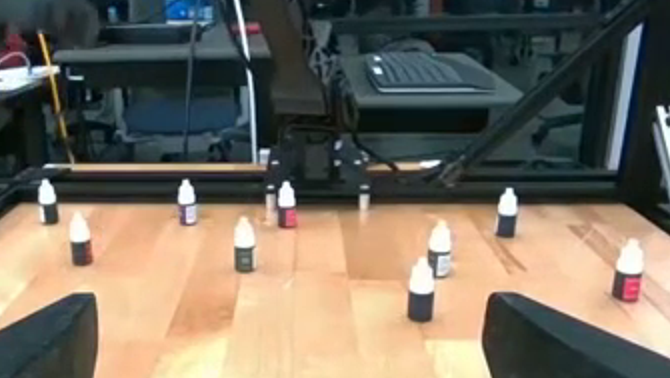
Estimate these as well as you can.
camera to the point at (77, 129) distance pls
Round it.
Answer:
Estimated at 206cm.
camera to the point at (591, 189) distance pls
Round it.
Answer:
Estimated at 79cm.
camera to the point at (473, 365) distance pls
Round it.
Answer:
Estimated at 45cm.
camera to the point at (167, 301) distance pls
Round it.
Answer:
Estimated at 52cm.
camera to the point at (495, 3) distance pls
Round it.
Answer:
Estimated at 299cm.
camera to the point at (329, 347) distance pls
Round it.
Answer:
Estimated at 46cm.
